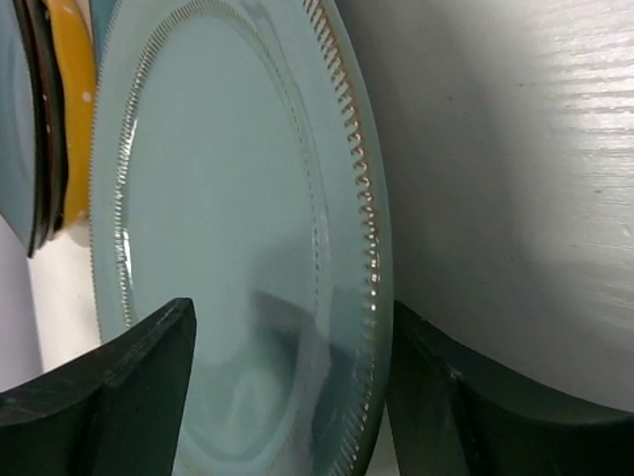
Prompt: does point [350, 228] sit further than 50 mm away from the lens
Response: Yes

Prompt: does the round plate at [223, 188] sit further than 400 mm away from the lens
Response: No

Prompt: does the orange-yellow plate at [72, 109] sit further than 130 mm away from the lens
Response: Yes

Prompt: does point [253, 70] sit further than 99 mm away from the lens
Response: Yes

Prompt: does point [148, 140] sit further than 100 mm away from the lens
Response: Yes

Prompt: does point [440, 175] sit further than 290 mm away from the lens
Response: No

